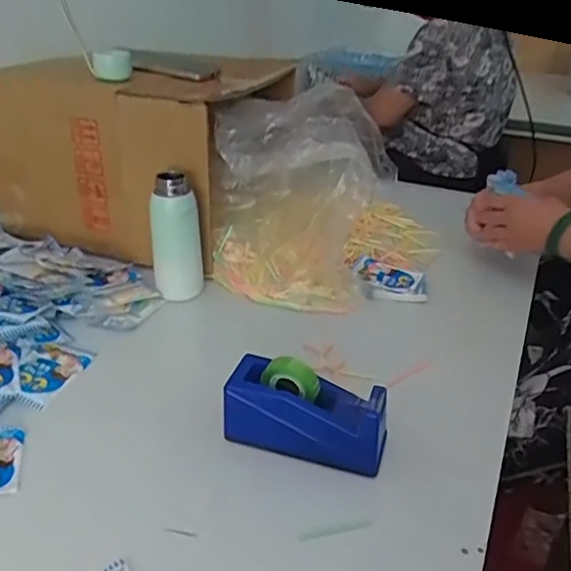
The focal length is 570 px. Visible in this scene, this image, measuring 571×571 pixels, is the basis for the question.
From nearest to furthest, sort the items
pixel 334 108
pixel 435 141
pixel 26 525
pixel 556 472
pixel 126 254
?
pixel 26 525
pixel 556 472
pixel 126 254
pixel 334 108
pixel 435 141

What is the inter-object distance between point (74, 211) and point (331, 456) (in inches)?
22.09

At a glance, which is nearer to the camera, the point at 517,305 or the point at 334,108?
the point at 517,305

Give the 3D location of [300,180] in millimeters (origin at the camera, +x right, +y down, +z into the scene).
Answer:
(22, -151, 820)

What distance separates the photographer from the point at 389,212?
1035 mm

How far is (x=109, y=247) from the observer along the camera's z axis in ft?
2.89

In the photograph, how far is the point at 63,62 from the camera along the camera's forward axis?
2.483ft

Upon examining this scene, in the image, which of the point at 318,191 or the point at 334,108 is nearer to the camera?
the point at 318,191

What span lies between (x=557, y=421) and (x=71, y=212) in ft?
2.44

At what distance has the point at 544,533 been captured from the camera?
48.05 inches

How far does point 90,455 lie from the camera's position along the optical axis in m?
0.54

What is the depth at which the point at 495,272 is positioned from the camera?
843 millimetres

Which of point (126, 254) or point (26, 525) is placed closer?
point (26, 525)

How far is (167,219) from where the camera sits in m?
0.73

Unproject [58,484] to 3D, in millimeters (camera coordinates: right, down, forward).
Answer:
(-203, 178, 511)

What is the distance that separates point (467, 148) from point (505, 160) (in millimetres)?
316

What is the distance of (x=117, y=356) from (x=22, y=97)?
395 mm

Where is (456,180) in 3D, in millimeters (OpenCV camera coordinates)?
(453, -279, 1520)

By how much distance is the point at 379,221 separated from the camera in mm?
1004

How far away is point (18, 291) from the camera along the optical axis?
0.71 meters

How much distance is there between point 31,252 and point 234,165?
0.32 metres

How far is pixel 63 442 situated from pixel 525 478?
59.5cm

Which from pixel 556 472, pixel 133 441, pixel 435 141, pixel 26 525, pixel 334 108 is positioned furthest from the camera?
pixel 435 141
